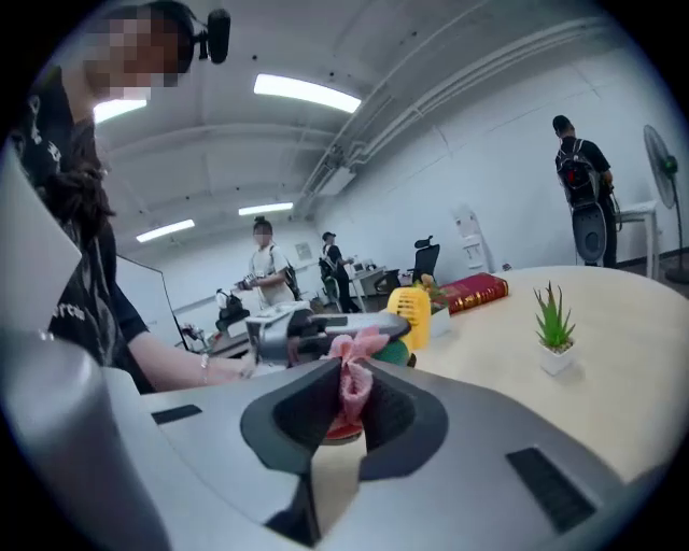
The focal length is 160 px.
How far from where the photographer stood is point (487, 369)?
0.681ft

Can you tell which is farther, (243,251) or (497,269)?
(243,251)

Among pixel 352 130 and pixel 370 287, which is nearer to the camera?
pixel 352 130

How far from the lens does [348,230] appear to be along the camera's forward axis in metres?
4.325

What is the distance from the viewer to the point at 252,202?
357.5cm

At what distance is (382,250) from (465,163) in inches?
90.77

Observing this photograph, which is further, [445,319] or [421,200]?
[421,200]

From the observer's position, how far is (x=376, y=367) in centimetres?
9.4

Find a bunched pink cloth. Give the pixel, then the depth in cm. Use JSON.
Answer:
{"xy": [352, 364], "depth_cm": 10.2}

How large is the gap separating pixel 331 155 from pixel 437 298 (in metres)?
3.528

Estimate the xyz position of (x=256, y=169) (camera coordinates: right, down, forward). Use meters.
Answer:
(-1.894, -2.315, 2.801)

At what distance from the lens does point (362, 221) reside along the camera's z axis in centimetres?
383.3

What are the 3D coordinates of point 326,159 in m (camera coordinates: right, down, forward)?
(-0.405, -2.432, 2.873)

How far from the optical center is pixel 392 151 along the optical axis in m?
2.639

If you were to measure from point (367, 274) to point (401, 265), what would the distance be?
74.5cm

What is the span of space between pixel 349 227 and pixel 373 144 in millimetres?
2160

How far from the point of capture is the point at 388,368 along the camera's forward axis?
3.58 inches

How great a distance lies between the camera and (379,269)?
12.060ft
